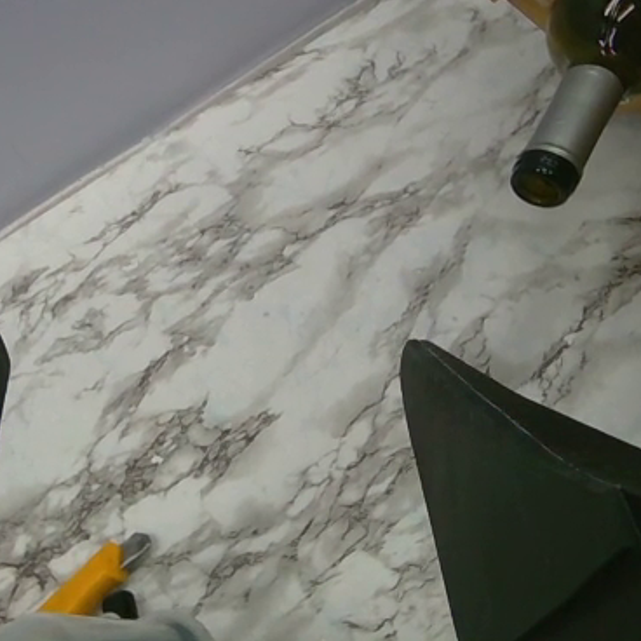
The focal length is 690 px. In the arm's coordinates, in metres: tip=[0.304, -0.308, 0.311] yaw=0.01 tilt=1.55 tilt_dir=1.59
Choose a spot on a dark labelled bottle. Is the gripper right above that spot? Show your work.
Dark labelled bottle: pixel (633, 18)
Spot straight below the gripper: (400, 625)
Gap right in the image ≈ 0.171 m
Gap up in the image ≈ 0.215 m
Image right, in the arm's axes = (cos(yaw), sin(yaw)) = (cos(0.01), sin(0.01)) = (1.000, 0.010)
Image up, in the arm's axes = (-sin(yaw), cos(yaw)) = (-0.010, 1.000)
Move = gap right × image right + gap up × image up = 0.171 × (1.000, 0.010) + 0.215 × (-0.010, 1.000) = (0.169, 0.217) m
Goal = tip + move = (0.304, -0.308) + (0.169, 0.217) = (0.473, -0.091) m
Length of the move = √(0.169² + 0.217²) = 0.275 m
Lined up (within 0.02 m)? 0.275 ≥ 0.02, so no
